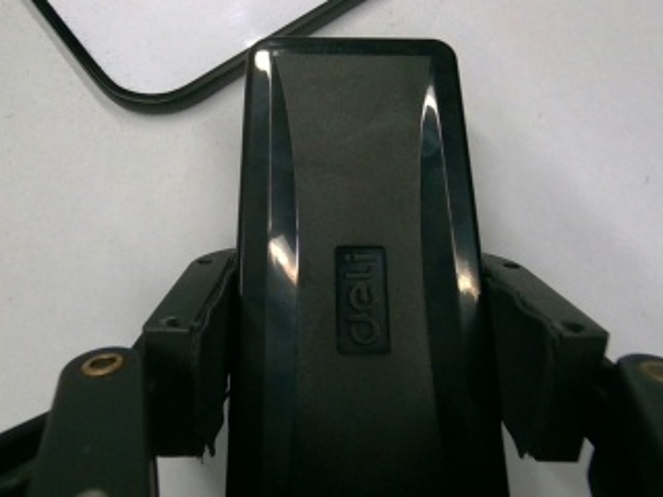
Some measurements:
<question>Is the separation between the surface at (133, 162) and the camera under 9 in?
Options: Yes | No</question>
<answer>Yes</answer>
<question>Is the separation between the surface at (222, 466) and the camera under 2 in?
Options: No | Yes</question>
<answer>No</answer>
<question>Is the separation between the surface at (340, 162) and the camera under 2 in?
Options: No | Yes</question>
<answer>No</answer>
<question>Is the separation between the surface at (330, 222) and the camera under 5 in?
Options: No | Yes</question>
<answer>Yes</answer>
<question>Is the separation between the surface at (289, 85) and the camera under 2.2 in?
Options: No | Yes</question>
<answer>No</answer>
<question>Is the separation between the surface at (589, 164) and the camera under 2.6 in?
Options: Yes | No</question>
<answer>No</answer>
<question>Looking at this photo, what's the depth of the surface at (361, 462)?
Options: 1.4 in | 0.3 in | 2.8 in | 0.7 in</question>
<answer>2.8 in</answer>
